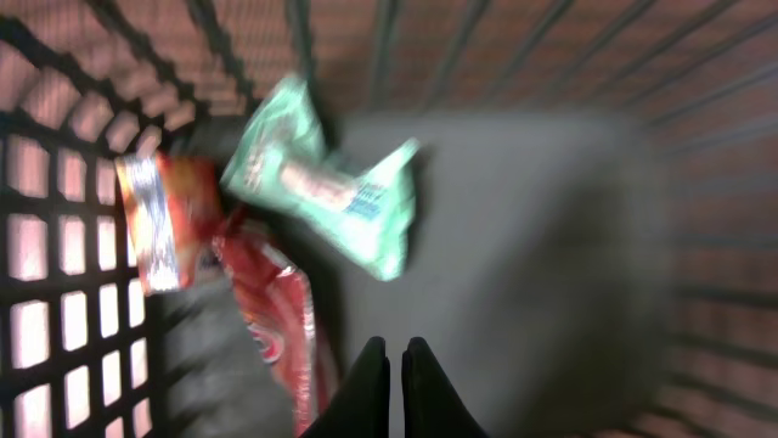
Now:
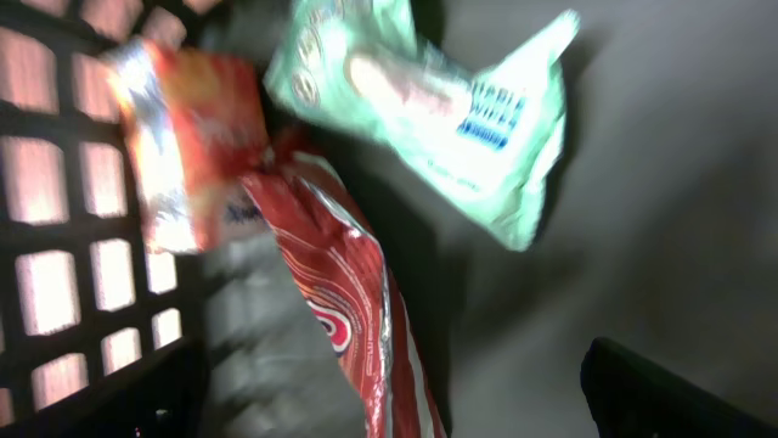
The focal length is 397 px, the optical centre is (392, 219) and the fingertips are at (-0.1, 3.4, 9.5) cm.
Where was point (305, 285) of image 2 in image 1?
[248, 313]
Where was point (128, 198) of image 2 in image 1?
[121, 256]
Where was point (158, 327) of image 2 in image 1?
[133, 352]
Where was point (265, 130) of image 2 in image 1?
[221, 208]
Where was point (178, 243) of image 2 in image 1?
[166, 284]
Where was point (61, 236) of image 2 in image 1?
[81, 282]
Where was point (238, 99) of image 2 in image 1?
[205, 188]
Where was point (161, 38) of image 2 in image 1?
[146, 147]
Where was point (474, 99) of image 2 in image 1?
[355, 192]
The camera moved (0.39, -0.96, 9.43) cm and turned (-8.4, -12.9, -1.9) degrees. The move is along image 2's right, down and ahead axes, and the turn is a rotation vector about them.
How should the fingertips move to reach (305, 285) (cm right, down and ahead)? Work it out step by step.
In image 1: (248, 313)
Lens distortion: small
With the camera's turn undone = (248, 313) rotated by (8.4, 12.9, 1.9) degrees = (343, 247)
Disparity in x = 343 − 305 = 38 px
Pixels from centre = 343 − 392 = -49 px
Depth = (focal length × move right − pixels from centre × move ahead) ÷ disparity = (397 × 0.39 − (-49) × 9.43) ÷ 38 = (154.83 − (-462.07)) ÷ 38 = 616.9 ÷ 38 = 16.2 cm
Right of the camera = (x − centre x) × depth ÷ focal length = (305 − 392) × 16.2 ÷ 397 = -3.6 cm
Down from the camera = (y − centre y) × depth ÷ focal length = (285 − 219) × 16.2 ÷ 397 = 2.7 cm
From the fingertips = (right, down, depth) − fingertips = (-3.6, 2.7, 16.2) − (-0.1, 3.4, 9.5) = (-3.5, -0.7, 6.7) cm
Is that point where the fingertips would close? no
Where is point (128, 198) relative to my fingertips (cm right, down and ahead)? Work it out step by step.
In image 1: (121, 256)
Lens distortion: small
With the camera's turn undone = (121, 256) rotated by (8.4, 12.9, 1.9) degrees = (237, 190)
Disparity in x = 237 − 128 = 109 px
Pixels from centre = 237 − 392 = -155 px
Depth = (focal length × move right − pixels from centre × move ahead) ÷ disparity = (397 × 0.39 − (-155) × 9.43) ÷ 109 = (154.83 − (-1461.65)) ÷ 109 = 1616.48 ÷ 109 = 14.8 cm
Right of the camera ≈ -10.0 cm
Down from the camera ≈ -0.8 cm
From the fingertips = (right, down, depth) − fingertips = (-10.0, -0.8, 14.8) − (-0.1, 3.4, 9.5) = (-9.9, -4.2, 5.3) cm
Is that point where the fingertips would close? no
